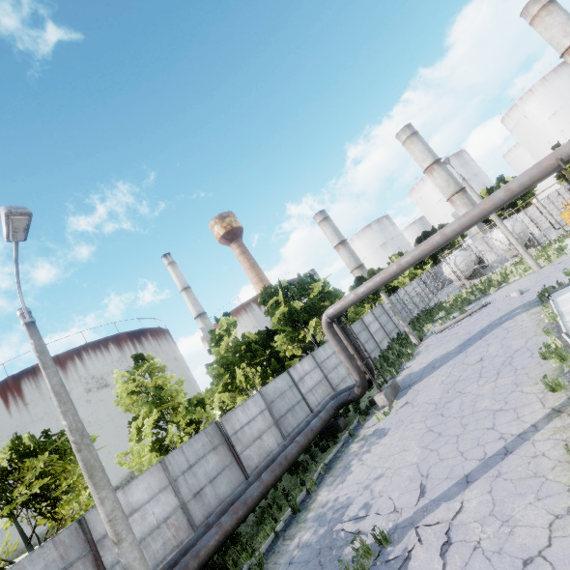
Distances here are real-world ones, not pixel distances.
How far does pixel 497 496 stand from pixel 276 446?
11.4 m

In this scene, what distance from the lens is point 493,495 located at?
6195mm

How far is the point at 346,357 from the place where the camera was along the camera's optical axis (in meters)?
15.4

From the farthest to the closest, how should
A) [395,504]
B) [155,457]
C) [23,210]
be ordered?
[155,457] > [395,504] > [23,210]

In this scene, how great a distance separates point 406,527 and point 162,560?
29.0ft

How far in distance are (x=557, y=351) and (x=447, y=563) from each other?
23.7ft

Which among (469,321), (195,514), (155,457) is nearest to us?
(195,514)

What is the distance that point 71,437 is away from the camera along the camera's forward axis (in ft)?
22.8

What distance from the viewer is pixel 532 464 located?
6.32 m

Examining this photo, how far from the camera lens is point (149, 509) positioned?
1108 cm

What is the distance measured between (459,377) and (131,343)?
79127mm

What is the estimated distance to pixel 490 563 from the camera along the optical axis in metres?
4.97

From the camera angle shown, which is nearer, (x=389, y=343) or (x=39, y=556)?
(x=39, y=556)

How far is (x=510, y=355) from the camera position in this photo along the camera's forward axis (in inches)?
464

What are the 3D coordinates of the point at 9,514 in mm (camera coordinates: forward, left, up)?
(11263, 10076, -8398)

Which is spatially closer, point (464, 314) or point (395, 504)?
point (395, 504)

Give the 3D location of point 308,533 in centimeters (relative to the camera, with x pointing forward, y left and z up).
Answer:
(875, -67, -708)

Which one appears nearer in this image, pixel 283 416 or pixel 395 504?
pixel 395 504

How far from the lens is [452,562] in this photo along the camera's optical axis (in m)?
5.37

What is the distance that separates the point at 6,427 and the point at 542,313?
84889 millimetres

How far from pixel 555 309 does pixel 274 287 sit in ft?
58.2

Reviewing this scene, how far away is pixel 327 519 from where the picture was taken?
8.88 metres

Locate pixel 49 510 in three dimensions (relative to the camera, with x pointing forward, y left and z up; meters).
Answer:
(12.12, 9.25, -8.89)
